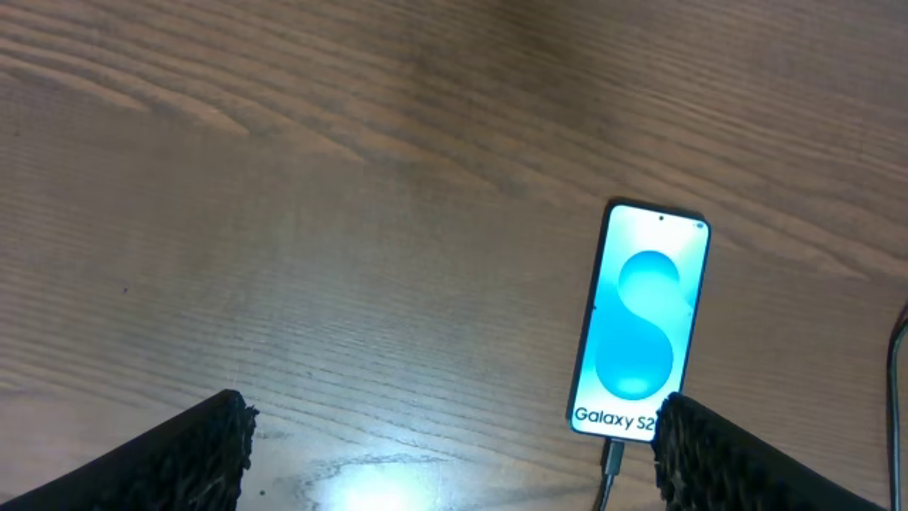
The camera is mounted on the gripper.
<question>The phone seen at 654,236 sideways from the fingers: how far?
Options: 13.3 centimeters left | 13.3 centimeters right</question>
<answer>13.3 centimeters right</answer>
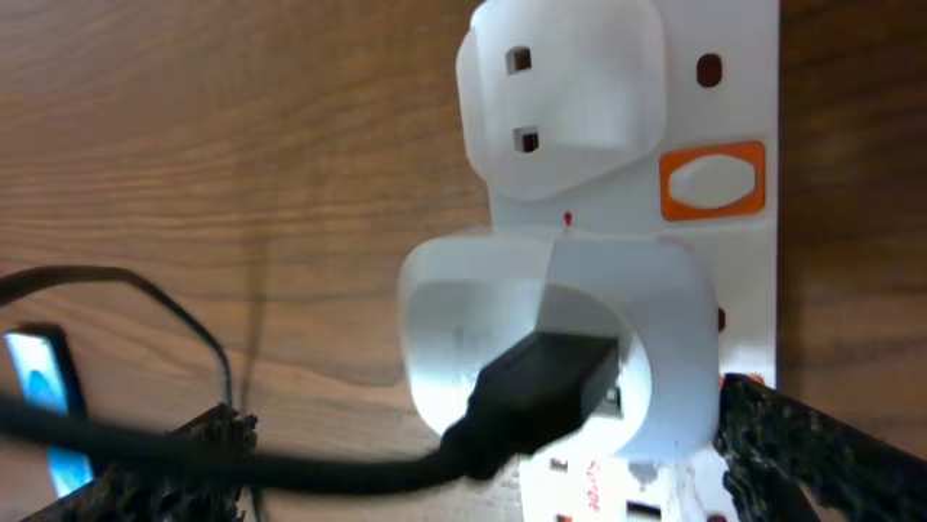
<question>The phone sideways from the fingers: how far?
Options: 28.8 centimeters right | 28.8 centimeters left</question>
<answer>28.8 centimeters left</answer>
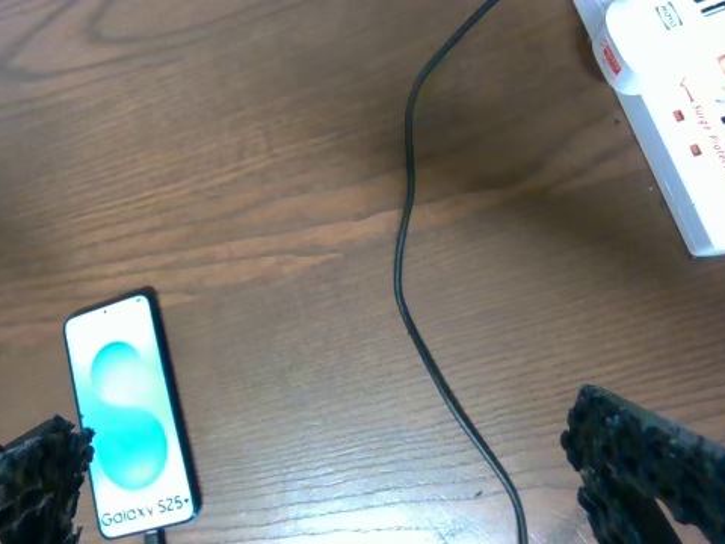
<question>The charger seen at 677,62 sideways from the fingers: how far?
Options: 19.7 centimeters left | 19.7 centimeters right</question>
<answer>19.7 centimeters right</answer>
